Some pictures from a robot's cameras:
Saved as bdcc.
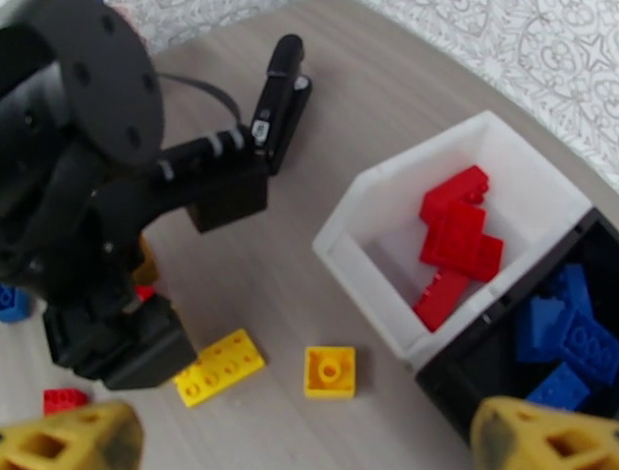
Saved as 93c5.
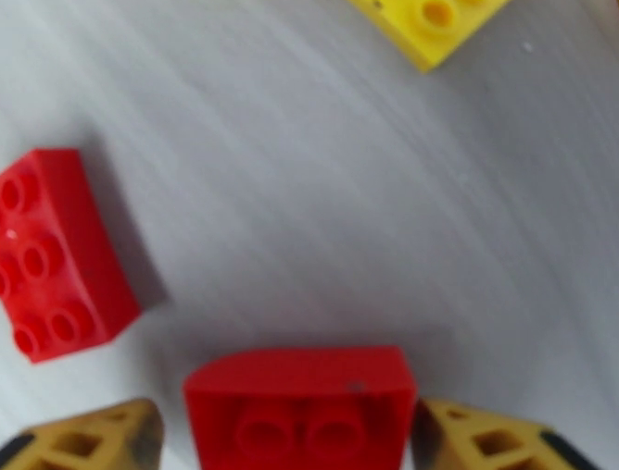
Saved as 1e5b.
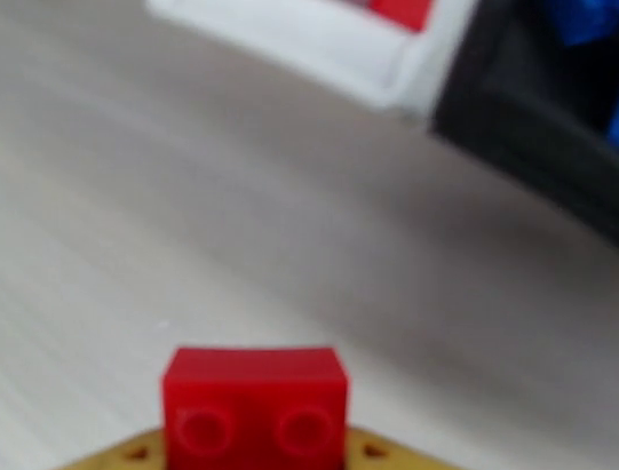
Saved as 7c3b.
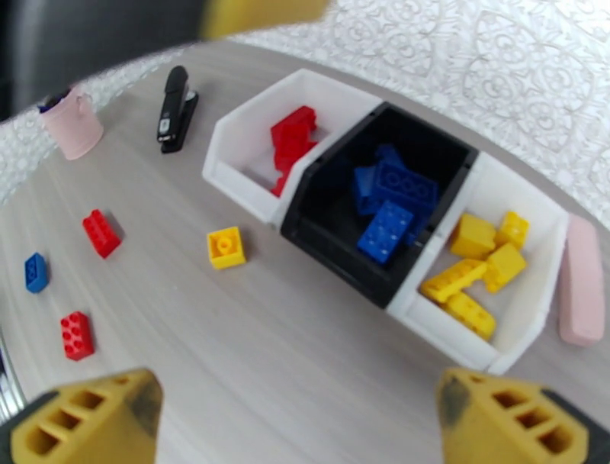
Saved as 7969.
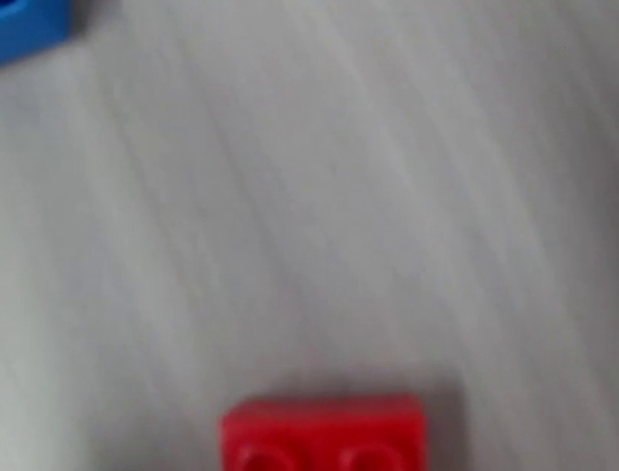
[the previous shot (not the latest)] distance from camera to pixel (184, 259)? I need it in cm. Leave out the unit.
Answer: 32.3
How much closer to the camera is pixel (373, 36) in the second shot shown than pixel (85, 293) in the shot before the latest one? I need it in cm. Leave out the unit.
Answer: 22.5
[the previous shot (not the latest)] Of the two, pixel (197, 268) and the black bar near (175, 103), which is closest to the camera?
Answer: pixel (197, 268)
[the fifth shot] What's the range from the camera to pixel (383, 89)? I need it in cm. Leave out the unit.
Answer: 11.2
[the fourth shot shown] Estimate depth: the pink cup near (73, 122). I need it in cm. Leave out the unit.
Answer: 39.1
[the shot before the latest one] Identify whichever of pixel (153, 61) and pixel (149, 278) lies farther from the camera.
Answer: pixel (153, 61)
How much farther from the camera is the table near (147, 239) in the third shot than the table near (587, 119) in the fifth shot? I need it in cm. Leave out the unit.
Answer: 7.9
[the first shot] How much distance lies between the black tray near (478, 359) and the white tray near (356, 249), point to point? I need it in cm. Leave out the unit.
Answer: 12.4
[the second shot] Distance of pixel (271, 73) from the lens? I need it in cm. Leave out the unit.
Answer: 8.2
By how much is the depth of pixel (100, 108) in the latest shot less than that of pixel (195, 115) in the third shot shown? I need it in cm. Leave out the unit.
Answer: 7.5
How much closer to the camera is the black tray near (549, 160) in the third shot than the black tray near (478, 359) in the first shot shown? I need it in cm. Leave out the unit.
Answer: 15.2
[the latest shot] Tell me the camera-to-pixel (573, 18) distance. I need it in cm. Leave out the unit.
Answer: 10.9
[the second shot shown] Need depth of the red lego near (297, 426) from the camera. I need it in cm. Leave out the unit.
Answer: 8.1
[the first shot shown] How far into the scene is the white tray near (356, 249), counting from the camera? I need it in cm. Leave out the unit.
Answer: 29.6
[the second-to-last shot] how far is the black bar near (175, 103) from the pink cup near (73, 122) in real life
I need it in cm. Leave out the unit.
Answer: 19.3
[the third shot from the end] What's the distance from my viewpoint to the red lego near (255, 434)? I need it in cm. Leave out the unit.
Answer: 7.0
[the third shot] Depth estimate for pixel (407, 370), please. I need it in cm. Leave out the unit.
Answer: 16.6
